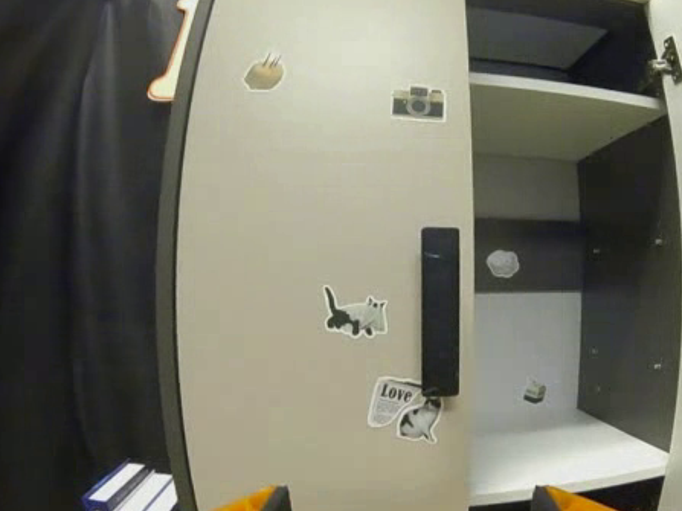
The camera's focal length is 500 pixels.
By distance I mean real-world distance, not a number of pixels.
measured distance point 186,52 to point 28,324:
0.576 m.
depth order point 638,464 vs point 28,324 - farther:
Point 28,324.
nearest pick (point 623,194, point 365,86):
Point 365,86.
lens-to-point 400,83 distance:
0.400 m.
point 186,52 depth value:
0.402 m.
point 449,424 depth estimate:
0.373 m.
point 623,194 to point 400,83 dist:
0.343 m.
